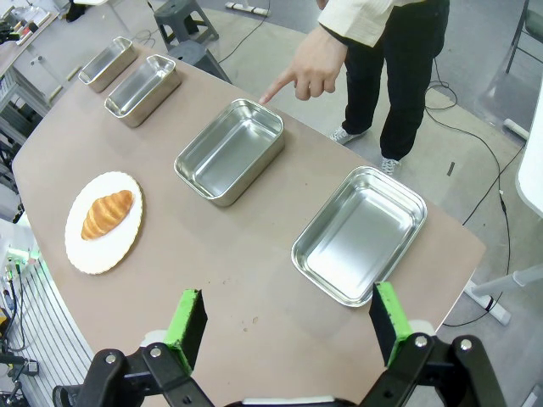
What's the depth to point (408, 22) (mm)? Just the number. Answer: 645
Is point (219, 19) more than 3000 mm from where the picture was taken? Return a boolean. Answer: false
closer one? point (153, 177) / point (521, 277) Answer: point (153, 177)
